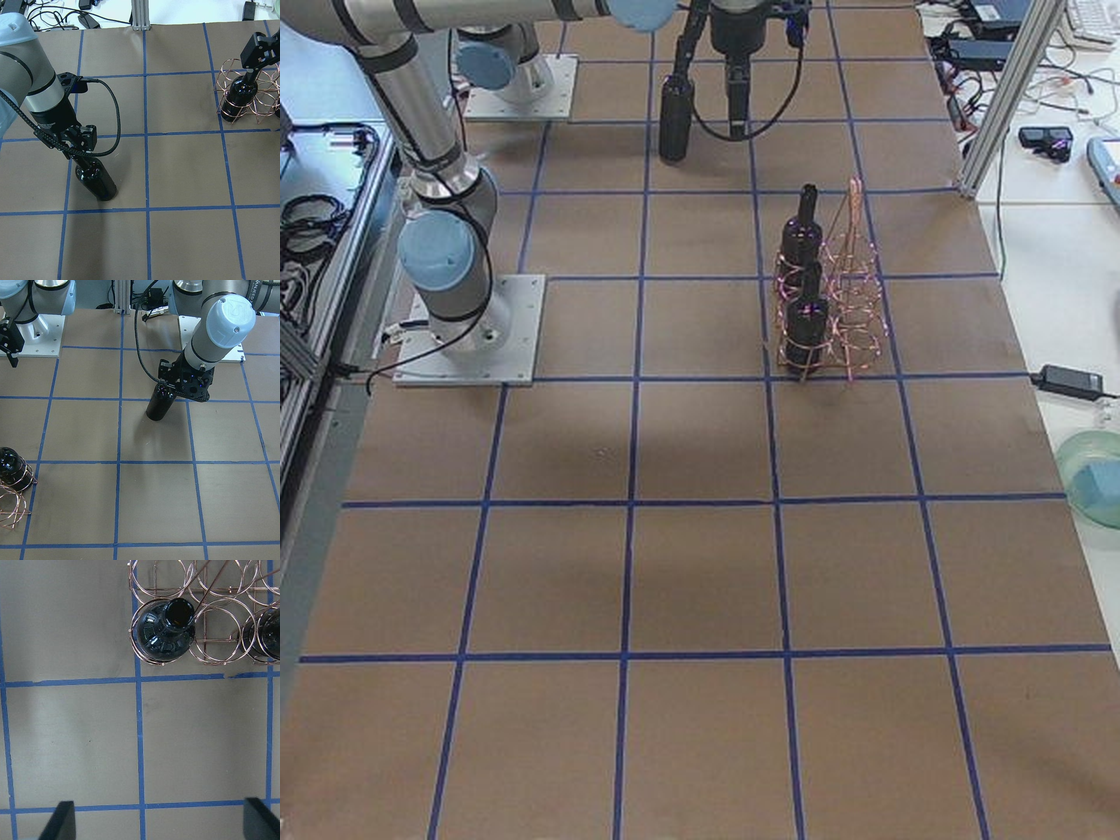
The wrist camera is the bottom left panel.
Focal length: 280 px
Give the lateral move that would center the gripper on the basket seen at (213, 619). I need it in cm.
right by 12.3 centimetres
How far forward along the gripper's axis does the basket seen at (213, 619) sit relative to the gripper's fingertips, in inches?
13.5 inches
